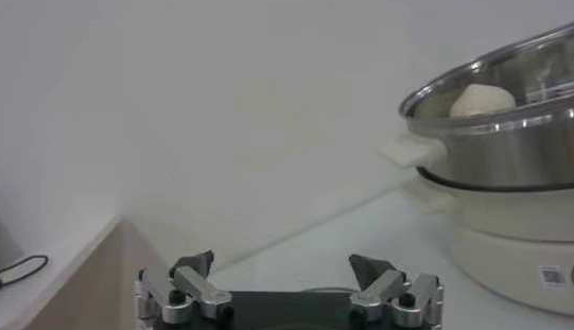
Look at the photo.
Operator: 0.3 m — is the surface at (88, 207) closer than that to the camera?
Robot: No.
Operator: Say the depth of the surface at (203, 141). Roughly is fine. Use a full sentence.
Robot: The surface at (203, 141) appears at a camera distance of 0.67 m.
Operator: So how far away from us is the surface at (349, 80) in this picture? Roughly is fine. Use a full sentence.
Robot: Measured from the camera, the surface at (349, 80) is 0.68 m away.
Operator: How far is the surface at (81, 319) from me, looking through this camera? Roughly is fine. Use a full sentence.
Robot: From the lens, the surface at (81, 319) is about 0.73 m away.
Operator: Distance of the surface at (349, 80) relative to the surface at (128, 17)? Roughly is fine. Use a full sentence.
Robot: The Euclidean distance from the surface at (128, 17) to the surface at (349, 80) measures 0.42 m.
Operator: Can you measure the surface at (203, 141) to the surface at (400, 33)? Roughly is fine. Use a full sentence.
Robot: In the real scene, the surface at (203, 141) and the surface at (400, 33) are separated by 0.42 m, point to point.
